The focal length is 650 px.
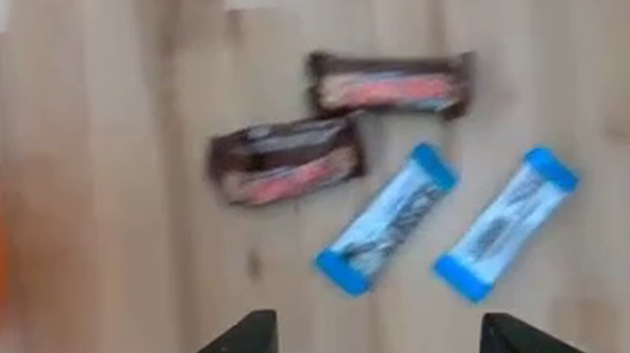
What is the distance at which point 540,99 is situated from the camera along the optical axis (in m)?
0.393

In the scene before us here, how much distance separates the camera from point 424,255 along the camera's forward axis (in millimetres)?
384

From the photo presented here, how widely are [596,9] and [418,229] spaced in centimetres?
17.3

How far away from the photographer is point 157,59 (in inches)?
15.75

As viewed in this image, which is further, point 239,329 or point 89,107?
point 89,107

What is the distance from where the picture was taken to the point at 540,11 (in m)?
0.399

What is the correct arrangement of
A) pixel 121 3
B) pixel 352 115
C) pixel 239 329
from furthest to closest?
pixel 121 3 → pixel 352 115 → pixel 239 329

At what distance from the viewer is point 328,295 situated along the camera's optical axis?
1.255 feet

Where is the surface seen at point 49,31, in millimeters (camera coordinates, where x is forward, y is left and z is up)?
(403, 162, 88)

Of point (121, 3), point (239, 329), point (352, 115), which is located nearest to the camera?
point (239, 329)

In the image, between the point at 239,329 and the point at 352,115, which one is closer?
the point at 239,329

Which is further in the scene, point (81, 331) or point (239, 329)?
point (81, 331)

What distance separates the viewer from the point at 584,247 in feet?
1.254

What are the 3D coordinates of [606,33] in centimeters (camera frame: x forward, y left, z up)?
(39.7, -17.6, 8.6)

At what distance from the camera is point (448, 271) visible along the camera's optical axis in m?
0.378

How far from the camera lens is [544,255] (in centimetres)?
38.2

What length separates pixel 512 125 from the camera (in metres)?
0.391

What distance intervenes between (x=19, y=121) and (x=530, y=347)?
37.7cm

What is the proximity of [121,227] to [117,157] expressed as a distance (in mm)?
42

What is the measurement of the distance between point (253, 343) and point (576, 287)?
0.337 meters

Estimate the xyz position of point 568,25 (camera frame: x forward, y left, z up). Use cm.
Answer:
(39.8, -15.3, 9.1)

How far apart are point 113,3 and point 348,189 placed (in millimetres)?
182

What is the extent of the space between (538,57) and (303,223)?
0.173 m
